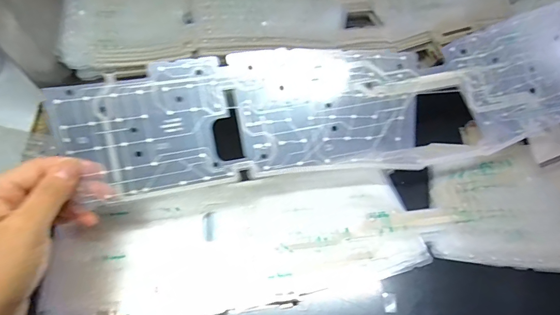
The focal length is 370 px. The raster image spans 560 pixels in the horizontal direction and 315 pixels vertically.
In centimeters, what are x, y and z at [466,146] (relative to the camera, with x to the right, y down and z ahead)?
(17.4, -1.0, 33.9)

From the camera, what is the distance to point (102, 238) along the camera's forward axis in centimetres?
31.5

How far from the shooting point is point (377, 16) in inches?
15.80

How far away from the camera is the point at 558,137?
312 mm

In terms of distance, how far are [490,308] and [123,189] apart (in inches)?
11.67

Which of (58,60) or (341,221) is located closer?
(341,221)

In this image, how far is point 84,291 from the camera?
295 millimetres

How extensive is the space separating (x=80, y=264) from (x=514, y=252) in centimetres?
35.1

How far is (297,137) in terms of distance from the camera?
0.305m

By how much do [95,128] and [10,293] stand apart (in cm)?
11.8

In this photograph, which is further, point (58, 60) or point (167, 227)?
point (58, 60)

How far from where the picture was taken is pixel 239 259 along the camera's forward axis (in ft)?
0.982

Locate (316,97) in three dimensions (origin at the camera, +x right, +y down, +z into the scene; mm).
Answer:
(31, -49, 307)

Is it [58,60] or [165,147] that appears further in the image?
[58,60]

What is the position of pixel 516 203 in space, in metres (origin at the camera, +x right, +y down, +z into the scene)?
(0.205, 0.040, 0.311)

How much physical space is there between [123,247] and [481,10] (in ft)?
1.388

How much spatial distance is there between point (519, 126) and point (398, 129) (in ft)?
0.348

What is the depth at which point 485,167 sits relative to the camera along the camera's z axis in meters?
0.332

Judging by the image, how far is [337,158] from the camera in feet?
1.002

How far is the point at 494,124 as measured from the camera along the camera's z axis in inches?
12.31

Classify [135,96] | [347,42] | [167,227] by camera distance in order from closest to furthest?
1. [135,96]
2. [167,227]
3. [347,42]

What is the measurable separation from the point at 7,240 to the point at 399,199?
0.283 meters

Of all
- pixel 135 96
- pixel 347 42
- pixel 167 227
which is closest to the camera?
pixel 135 96
